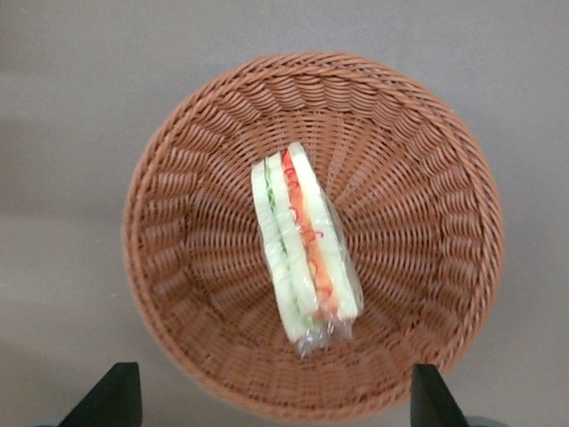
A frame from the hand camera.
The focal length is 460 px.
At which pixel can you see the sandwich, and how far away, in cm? (304, 254), 30.4 cm
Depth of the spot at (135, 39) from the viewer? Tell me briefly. The camera is 39.5 cm from the spot at (135, 39).
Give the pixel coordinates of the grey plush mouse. No grey plush mouse in view, so I can't say.
